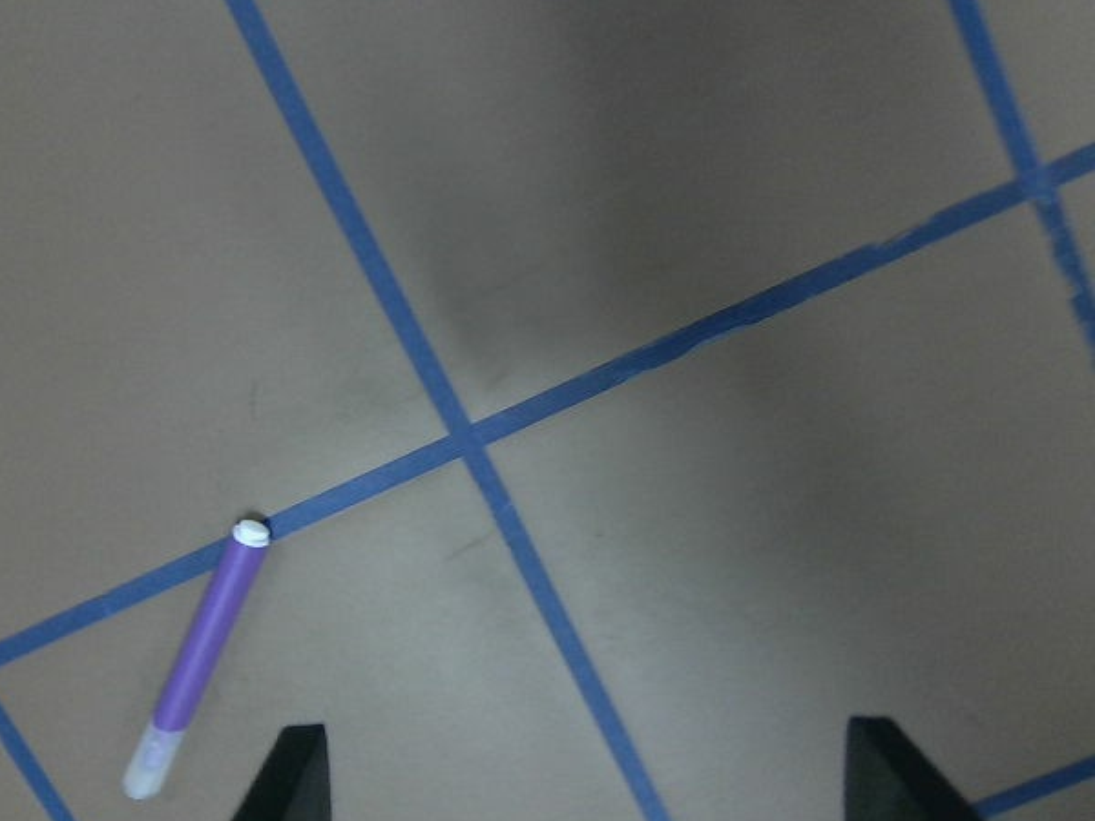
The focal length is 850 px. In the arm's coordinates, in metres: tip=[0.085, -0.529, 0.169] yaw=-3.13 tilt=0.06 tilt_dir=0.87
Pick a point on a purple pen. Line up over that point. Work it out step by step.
Purple pen: at (249, 540)
Spot straight below the gripper: (567, 505)
Gap right in the image ~ -0.127 m
Gap up in the image ~ -0.010 m
Image right, in the arm's axes = (cos(yaw), sin(yaw)) = (cos(-3.13), sin(-3.13)) = (-1.000, -0.012)
Image up, in the arm's axes = (-sin(yaw), cos(yaw)) = (0.012, -1.000)
Move = gap right * image right + gap up * image up = -0.127 * (-1.000, -0.012) + (-0.010) * (0.012, -1.000) = (0.127, 0.012) m
New position = tip + move = (0.085, -0.529) + (0.127, 0.012) = (0.212, -0.517) m
Length of the move = sqrt(0.127**2 + 0.012**2) = 0.128 m
Lined up before the move (within 0.02 m)? 0.128 >= 0.02, so no
